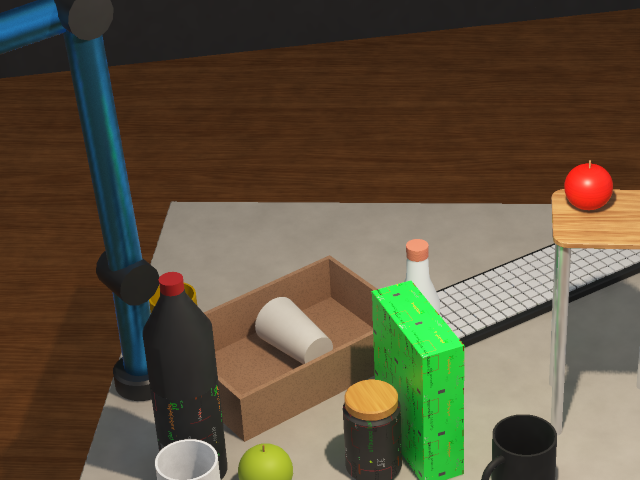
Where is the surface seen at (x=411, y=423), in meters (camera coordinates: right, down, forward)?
(0.119, 0.238, 1.930)

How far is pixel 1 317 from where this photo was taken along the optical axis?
335.0cm

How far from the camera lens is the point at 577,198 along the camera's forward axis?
1.87 m

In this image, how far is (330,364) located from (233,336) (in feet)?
0.66

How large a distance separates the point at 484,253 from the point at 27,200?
171.2cm

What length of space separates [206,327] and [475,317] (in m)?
0.53

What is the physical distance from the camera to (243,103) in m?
4.15

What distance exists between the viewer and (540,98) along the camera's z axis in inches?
161.08

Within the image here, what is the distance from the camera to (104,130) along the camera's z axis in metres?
1.89

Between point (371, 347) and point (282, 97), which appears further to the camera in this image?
point (282, 97)

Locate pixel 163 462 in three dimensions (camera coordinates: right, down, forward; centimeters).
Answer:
(-19.8, 28.2, 188.3)

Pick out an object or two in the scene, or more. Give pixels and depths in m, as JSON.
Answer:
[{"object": "bottle", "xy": [183, 370], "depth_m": 1.849}, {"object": "box", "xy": [421, 378], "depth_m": 1.850}]

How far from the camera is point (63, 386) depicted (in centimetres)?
313.0

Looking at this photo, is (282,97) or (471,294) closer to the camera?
(471,294)

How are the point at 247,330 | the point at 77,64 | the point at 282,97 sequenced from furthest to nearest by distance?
the point at 282,97 > the point at 247,330 > the point at 77,64

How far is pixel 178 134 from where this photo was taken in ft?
13.20

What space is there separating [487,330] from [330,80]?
7.022ft

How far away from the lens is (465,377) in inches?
83.87
